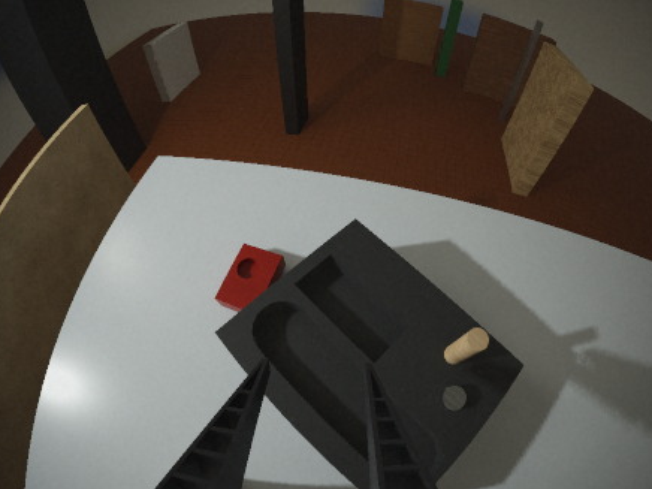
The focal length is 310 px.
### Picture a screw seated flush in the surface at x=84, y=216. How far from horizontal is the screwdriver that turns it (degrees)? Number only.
0

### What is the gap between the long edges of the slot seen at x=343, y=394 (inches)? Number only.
2

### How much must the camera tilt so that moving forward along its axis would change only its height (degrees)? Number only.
32

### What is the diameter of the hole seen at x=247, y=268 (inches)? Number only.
1

